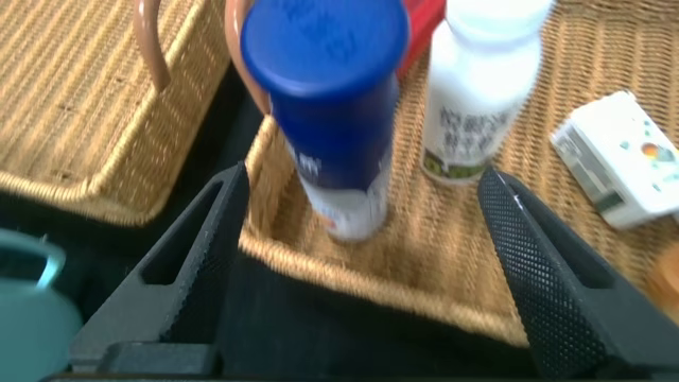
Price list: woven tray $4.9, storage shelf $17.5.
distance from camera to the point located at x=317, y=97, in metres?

It's 0.096 m away.

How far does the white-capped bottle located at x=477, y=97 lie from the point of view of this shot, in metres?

It's 0.163 m away.

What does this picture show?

A gripper's two dark fingers reach toward a woven tray holding a blue-topped container, a white bottle and a small white box, with another woven tray and a teal object nearby.

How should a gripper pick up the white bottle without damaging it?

Close the fingers gently around the sides of its body and lift it straight up.

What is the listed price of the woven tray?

The woven tray is listed at $4.9.

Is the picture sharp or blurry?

It is somewhat blurry, so the small print on the items is hard to read.

